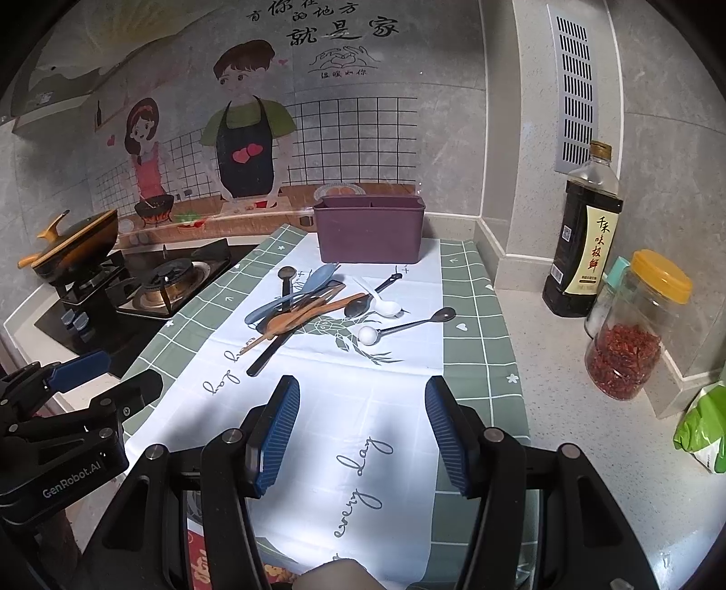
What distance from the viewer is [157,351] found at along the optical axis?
0.298 m

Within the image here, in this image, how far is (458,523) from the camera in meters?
0.154

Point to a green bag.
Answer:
(703, 427)

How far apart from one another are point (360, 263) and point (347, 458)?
357 mm

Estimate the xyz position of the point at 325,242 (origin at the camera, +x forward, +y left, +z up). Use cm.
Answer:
(48.3, 6.5, 11.7)

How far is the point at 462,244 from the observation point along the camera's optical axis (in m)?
0.550

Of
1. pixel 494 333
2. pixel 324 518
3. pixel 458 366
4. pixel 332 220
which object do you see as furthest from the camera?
pixel 332 220

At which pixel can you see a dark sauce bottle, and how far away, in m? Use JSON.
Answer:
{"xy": [581, 241], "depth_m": 0.285}

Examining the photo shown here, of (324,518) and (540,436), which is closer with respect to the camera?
(324,518)

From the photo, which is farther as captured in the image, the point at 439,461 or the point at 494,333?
the point at 494,333

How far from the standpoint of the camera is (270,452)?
7.4cm

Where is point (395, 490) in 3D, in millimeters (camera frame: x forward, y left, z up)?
(185, -26, -144)

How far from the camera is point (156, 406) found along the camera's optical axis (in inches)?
9.49

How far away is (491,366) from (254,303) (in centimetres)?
34.1

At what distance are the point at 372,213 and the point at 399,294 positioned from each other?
0.143 metres

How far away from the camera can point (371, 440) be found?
0.226 meters

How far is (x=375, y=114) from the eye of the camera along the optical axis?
0.470m

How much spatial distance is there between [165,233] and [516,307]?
0.941 metres

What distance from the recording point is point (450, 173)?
0.517 metres
